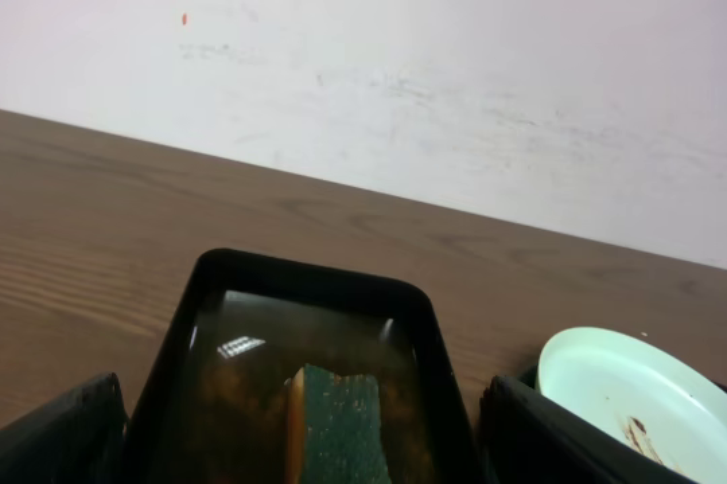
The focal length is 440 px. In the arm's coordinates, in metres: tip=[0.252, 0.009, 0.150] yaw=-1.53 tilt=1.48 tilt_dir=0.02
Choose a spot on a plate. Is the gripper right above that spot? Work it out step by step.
Plate: at (622, 385)
Spot straight below the gripper: below the image
Error right in the image: about 0.291 m
Error up in the image: about 0.174 m
Image right, in the arm's axes = (cos(yaw), sin(yaw)) = (cos(-1.53), sin(-1.53)) = (0.041, -0.999)
Image up, in the arm's axes = (-sin(yaw), cos(yaw)) = (0.999, 0.041)
Move = error right * image right + error up * image up = 0.291 * (0.041, -0.999) + 0.174 * (0.999, 0.041) = (0.186, -0.284) m
Goal = tip + move = (0.252, 0.009) + (0.186, -0.284) = (0.438, -0.275) m
Length of the move = sqrt(0.186^2 + (-0.284)^2) = 0.339 m
Lined up (within 0.02 m)? 0.339 >= 0.02, so no
